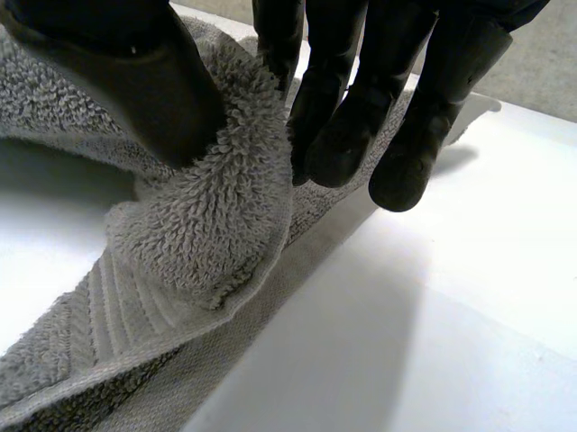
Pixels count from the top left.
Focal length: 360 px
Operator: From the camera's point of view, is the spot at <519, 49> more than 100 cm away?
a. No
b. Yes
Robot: a. No
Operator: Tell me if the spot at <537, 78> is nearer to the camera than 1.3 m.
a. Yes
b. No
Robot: a. Yes
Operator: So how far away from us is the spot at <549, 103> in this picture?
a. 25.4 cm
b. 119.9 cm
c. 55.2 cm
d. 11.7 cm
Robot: c. 55.2 cm
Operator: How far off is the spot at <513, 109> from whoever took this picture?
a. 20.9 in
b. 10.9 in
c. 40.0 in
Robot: a. 20.9 in
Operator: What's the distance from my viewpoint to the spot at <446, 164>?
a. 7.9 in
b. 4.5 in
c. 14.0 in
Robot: c. 14.0 in
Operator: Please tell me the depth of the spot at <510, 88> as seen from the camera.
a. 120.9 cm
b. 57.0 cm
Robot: b. 57.0 cm
